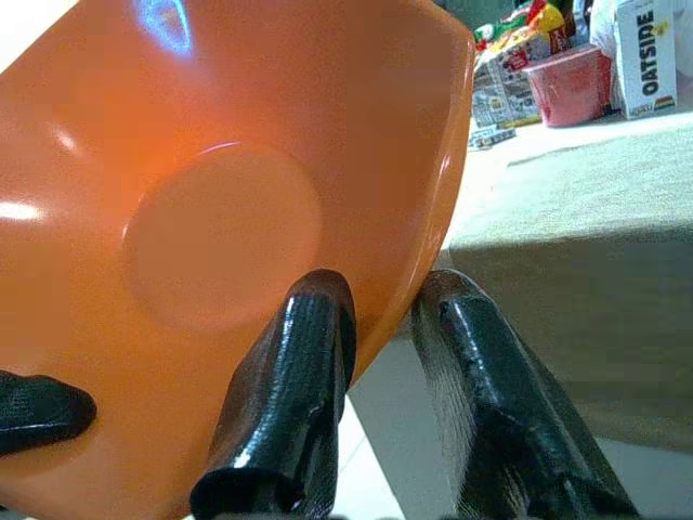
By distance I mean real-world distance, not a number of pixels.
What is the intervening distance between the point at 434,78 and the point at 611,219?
215mm

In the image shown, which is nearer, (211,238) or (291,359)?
(291,359)

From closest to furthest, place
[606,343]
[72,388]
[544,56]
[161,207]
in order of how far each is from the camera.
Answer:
[72,388] < [161,207] < [606,343] < [544,56]

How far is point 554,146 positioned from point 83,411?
0.502 meters

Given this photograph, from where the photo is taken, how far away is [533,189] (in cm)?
37.8

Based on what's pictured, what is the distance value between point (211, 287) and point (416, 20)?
0.112 meters

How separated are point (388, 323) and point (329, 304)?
1.9cm

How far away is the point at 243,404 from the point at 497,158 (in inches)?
20.62

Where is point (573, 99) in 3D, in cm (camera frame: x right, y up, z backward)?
(28.0, 19.1, -53.5)

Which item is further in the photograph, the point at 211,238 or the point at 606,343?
the point at 606,343

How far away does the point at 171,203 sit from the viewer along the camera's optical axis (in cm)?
18.7

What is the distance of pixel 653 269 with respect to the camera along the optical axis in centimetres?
25.3

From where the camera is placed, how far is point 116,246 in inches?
7.32

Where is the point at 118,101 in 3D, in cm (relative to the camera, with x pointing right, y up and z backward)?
(-9.9, 6.7, -19.1)

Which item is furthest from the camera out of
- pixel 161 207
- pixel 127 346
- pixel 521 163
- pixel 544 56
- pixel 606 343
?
pixel 544 56

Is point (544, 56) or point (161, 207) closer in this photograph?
point (161, 207)

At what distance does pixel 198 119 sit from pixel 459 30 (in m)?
0.121

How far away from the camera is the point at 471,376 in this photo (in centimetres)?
6.3

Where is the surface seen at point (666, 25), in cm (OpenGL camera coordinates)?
(31.9, 22.8, -43.5)

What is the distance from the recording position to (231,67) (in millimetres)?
174

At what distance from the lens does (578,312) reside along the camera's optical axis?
29.3 centimetres

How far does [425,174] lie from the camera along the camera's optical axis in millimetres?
108

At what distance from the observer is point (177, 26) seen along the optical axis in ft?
0.584
